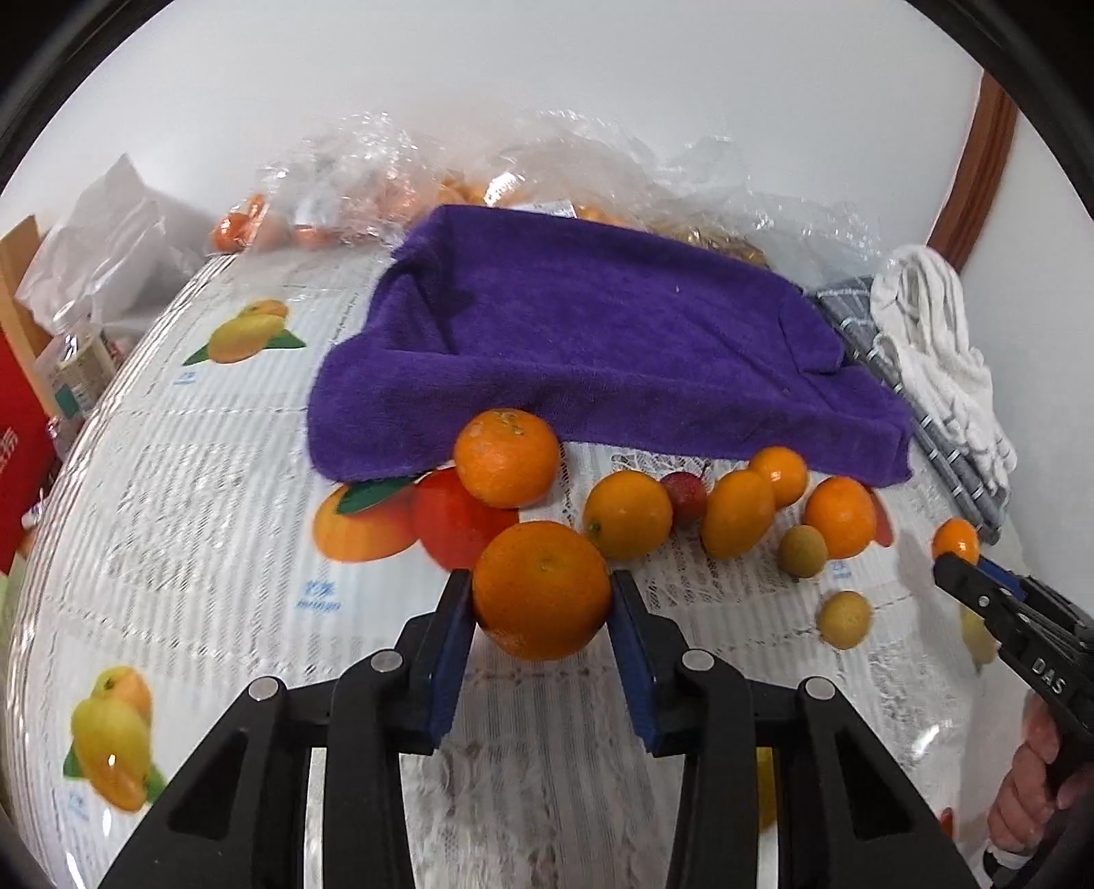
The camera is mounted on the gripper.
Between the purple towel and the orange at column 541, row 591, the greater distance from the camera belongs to the purple towel.
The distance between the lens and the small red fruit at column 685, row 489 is 16.7 cm.
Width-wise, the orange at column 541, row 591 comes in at 3.6 cm.
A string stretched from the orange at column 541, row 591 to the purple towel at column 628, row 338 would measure 19.6 cm.
